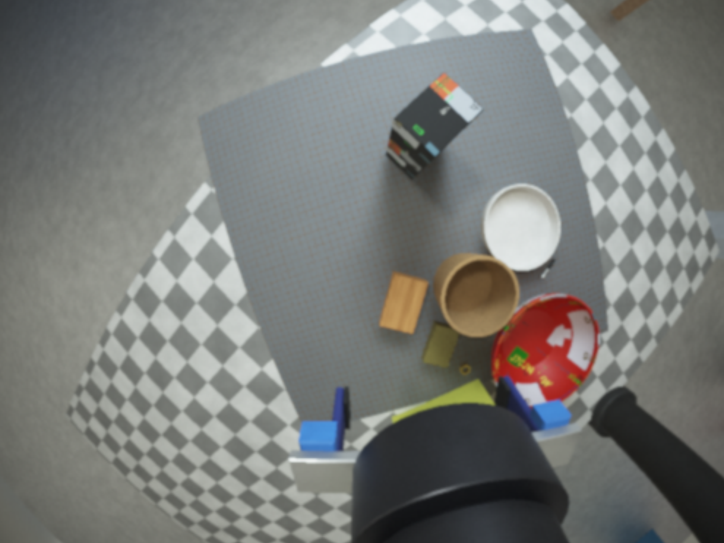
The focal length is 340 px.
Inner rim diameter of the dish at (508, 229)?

97 mm

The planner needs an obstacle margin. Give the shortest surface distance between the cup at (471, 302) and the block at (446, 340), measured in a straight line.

13 mm

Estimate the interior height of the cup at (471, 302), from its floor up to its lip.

65 mm

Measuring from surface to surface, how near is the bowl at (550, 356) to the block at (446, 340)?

41 mm

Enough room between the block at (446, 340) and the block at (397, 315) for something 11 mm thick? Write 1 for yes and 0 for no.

1

